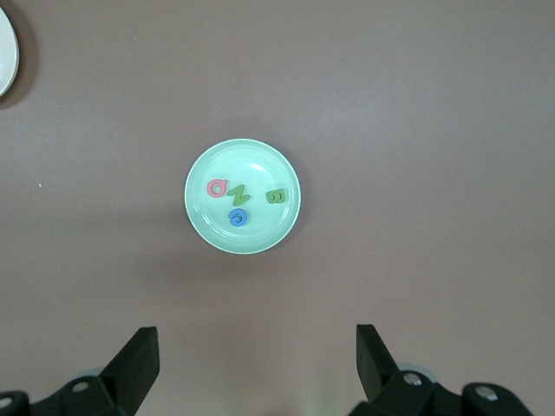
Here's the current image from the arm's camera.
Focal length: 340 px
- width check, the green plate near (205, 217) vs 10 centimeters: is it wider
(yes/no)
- yes
